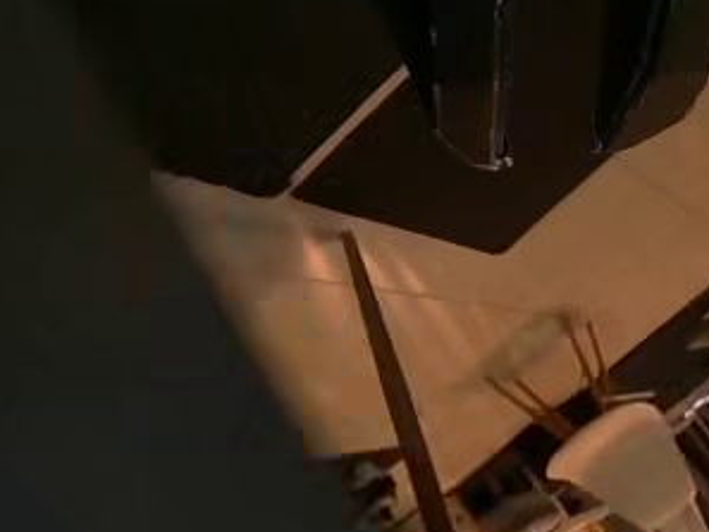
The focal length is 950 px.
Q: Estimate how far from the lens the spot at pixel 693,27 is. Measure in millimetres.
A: 76 mm
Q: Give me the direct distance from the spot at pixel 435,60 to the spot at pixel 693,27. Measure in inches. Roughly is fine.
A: 1 in
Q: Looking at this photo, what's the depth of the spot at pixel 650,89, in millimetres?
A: 84 mm
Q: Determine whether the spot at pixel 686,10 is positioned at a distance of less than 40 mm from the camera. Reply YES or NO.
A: NO
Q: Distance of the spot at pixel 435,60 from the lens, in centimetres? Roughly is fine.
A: 8 cm
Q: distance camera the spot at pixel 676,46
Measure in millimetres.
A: 78 mm
